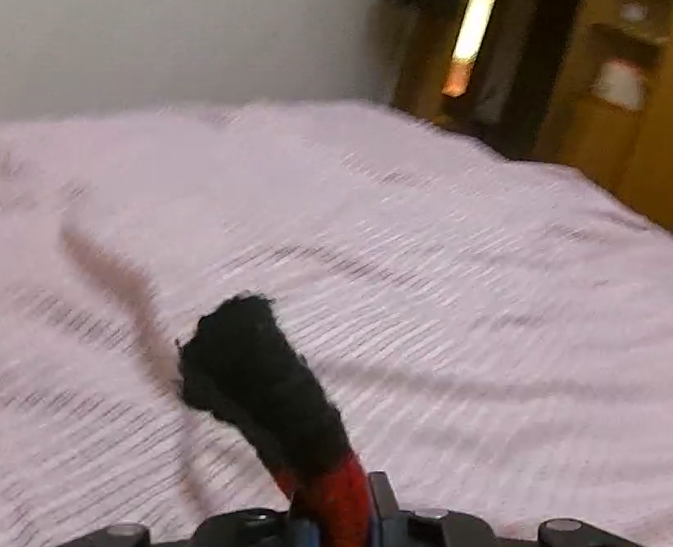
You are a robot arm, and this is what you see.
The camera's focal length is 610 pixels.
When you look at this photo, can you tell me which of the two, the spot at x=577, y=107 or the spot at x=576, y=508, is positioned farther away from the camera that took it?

the spot at x=577, y=107

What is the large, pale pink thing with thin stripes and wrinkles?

A bed sheet or cover

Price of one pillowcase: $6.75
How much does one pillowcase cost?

One pillowcase costs $6.75.

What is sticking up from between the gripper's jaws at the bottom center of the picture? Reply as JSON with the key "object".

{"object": "fuzzy black and red item"}

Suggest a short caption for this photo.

Gripper at work in a bedroom

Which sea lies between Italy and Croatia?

The Adriatic Sea

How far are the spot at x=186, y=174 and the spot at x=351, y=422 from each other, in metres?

0.433 m

